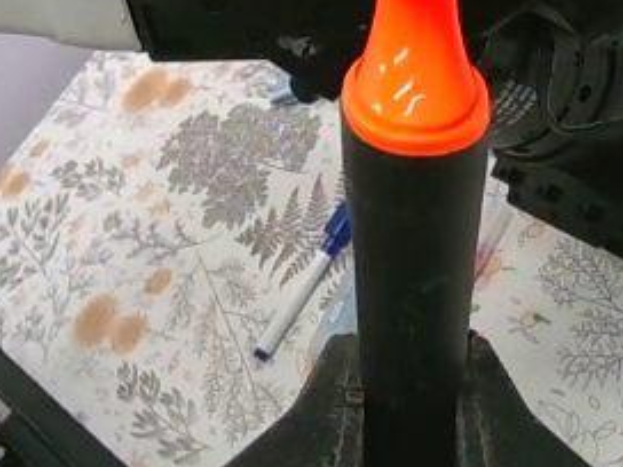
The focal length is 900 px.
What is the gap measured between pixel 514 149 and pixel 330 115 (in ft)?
1.019

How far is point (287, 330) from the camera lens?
0.523 metres

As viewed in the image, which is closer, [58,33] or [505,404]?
[505,404]

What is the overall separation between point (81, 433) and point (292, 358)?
160mm

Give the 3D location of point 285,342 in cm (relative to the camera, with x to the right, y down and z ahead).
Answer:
(-1.4, 6.2, 51.9)

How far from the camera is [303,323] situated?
518 millimetres

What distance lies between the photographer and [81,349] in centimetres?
62.6

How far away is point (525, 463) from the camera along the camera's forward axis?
0.293ft

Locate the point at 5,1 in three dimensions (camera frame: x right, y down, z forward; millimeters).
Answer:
(-78, -60, 242)

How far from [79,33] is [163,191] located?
428 millimetres

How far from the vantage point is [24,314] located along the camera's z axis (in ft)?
2.260

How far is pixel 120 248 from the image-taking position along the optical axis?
2.174 feet

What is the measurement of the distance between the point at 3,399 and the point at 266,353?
0.758ft

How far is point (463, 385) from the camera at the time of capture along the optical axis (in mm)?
115

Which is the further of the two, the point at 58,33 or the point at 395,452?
the point at 58,33

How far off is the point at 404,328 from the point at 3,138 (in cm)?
82.4

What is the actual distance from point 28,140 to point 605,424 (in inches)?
24.23

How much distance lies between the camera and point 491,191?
1.599ft

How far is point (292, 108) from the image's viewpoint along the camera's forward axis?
24.99 inches

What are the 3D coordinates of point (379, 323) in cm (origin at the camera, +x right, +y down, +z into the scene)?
(0.8, 1.1, 10.8)
